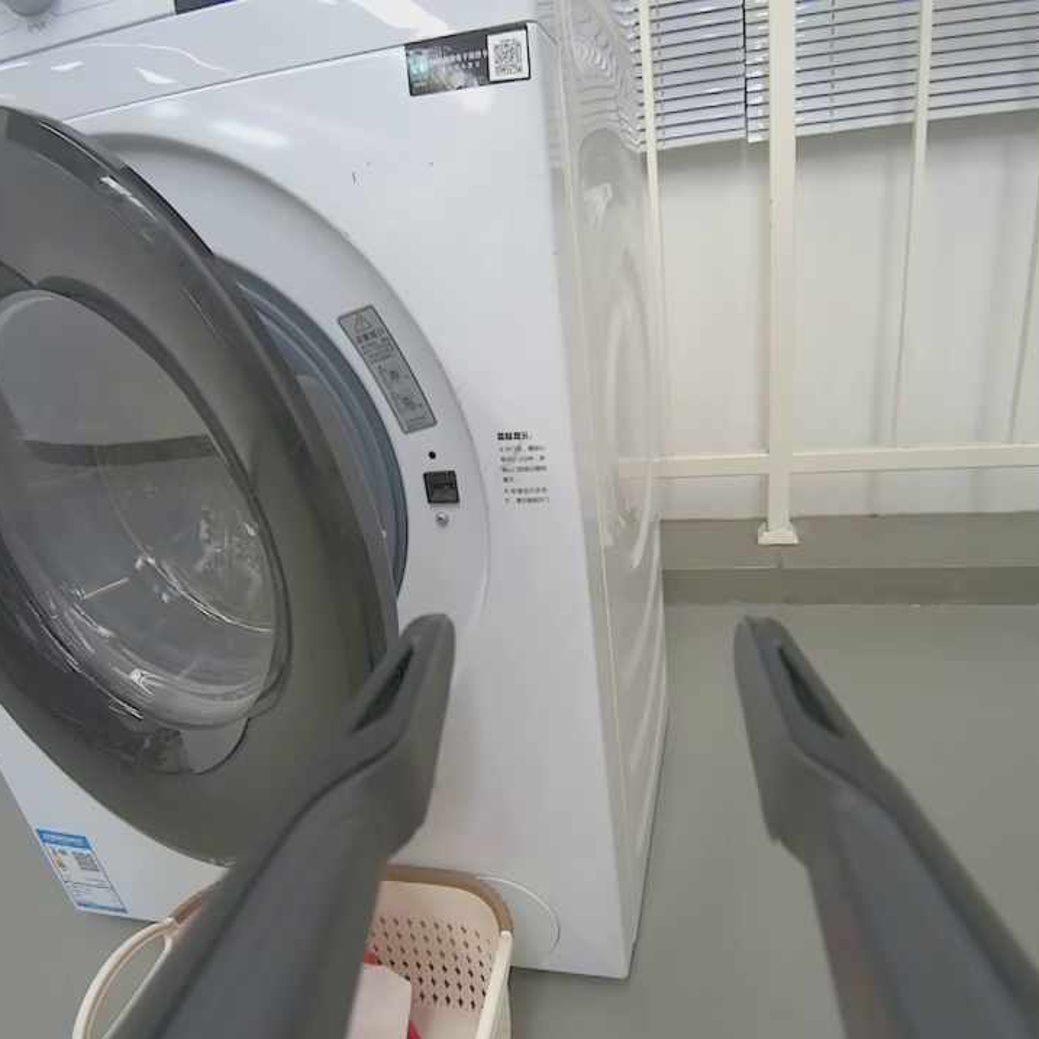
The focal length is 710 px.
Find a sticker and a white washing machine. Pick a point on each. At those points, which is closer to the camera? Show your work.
Sticker: at (362, 328), depth: about 44.5 cm
White washing machine: at (2, 161), depth: about 34.2 cm
Depths: 34.2 < 44.5
Closer to the camera: white washing machine
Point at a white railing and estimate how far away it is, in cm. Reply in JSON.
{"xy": [903, 454], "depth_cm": 118.2}
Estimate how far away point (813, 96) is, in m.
1.072
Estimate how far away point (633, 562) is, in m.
0.626
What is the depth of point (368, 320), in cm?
44.2
